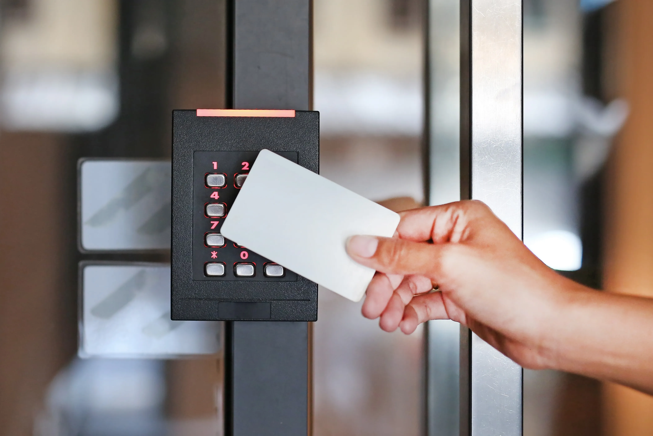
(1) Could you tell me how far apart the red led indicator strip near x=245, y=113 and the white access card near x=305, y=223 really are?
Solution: 3.0 in
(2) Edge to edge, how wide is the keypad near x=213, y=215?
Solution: 2.8 in
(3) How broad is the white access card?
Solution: 2.1 in
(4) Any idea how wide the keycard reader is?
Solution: 3.4 in
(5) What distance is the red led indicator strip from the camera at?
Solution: 11.1 in
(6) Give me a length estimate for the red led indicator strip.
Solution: 2.2 in
